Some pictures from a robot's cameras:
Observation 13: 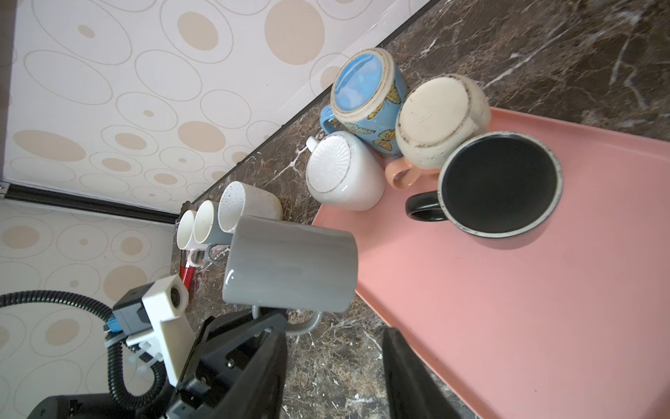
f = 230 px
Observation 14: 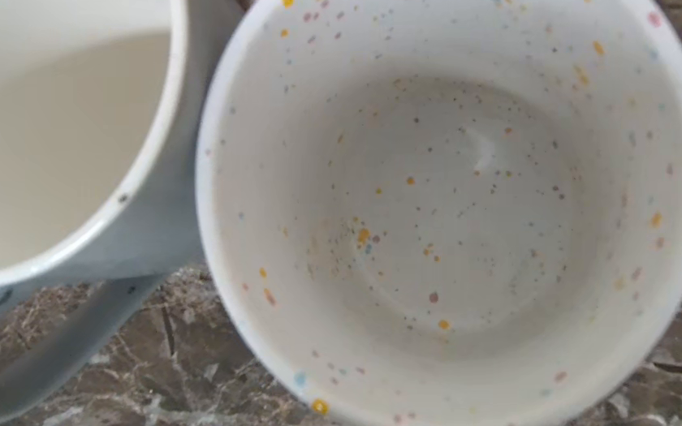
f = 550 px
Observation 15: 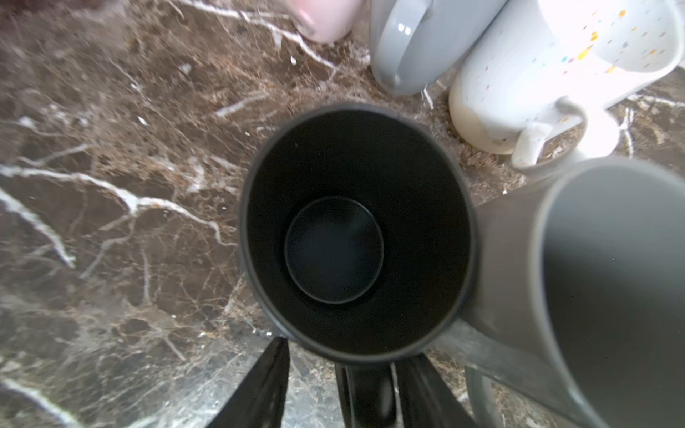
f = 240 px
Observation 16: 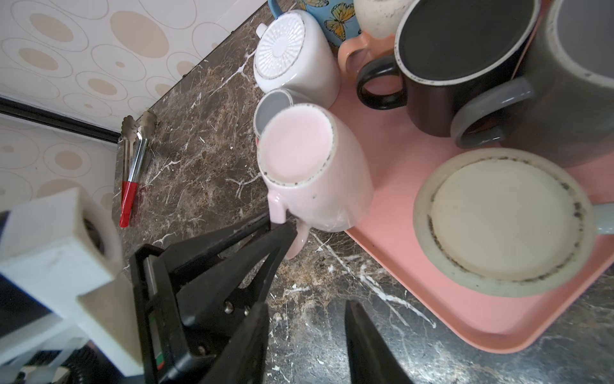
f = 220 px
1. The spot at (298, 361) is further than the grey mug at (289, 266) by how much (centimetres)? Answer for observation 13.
Depth difference is 18.2 cm.
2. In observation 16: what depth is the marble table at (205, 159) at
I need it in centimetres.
The depth is 44.7 cm.
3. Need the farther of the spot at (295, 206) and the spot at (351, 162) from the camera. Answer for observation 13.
The spot at (295, 206) is further away.
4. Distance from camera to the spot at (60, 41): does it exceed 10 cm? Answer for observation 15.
yes
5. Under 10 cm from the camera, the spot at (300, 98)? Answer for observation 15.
no
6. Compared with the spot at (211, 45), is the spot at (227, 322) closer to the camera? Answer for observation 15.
yes
